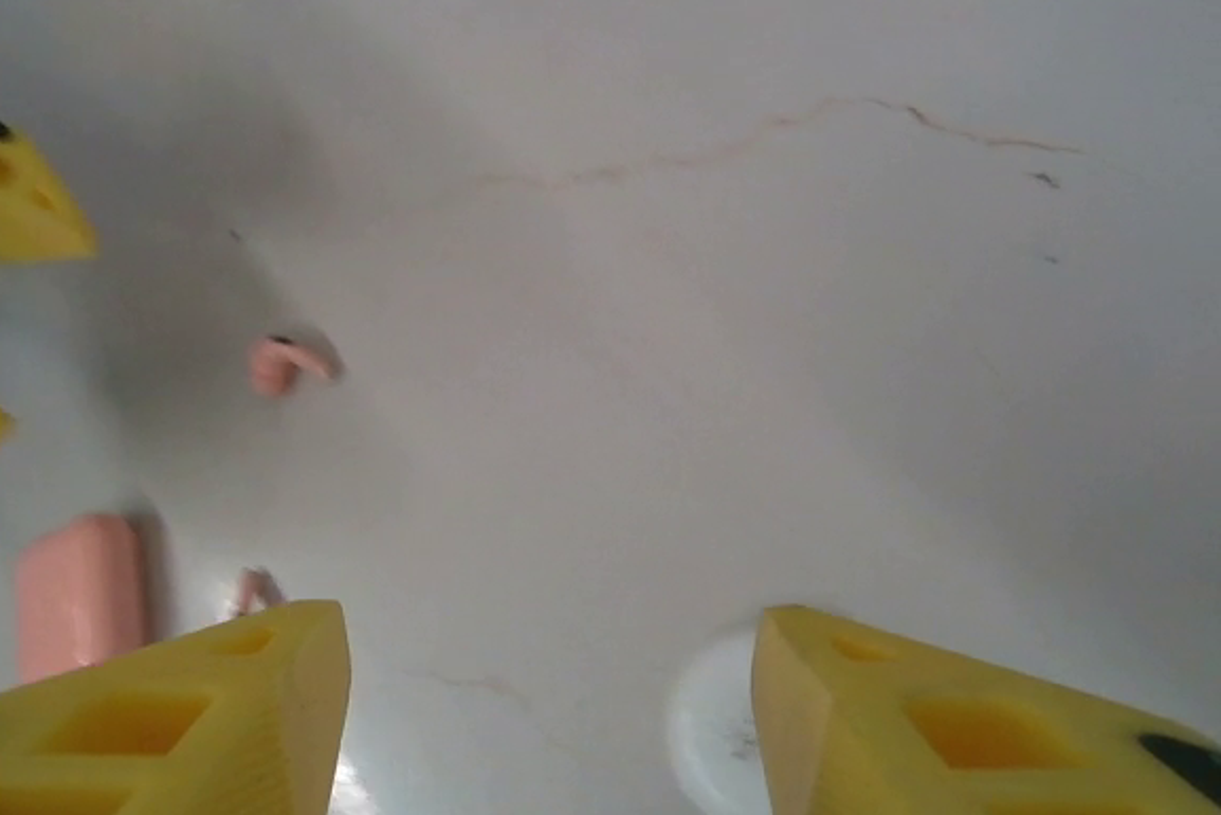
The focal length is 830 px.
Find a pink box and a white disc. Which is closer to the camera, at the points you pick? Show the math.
Pink box: at (81, 576), depth ≈ 27.2 cm
White disc: at (709, 725), depth ≈ 19.7 cm
Depths: 19.7 < 27.2
Closer to the camera: white disc
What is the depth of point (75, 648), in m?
0.263
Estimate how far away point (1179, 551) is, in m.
0.195
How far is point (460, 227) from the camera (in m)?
0.295
